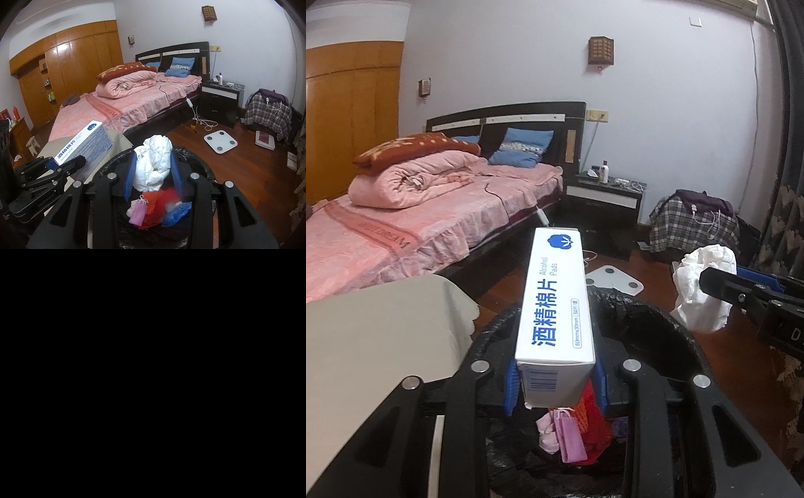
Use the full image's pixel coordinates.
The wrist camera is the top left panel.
| nearer of the crumpled white wad at column 155, row 162 and the nightstand at column 220, row 100 | The crumpled white wad |
| direct distance the white scale at column 220, row 141–pixel column 173, row 75 | 43.6 inches |
| measured distance the pink bed at column 114, row 107 to the bin at column 199, row 162 | 35.6 inches |
| 3D distance between the nightstand at column 220, row 100 and the crumpled white wad at column 155, row 162 | 51.8 inches |
| pixel column 82, row 172 distance to camera | 5.9 inches |
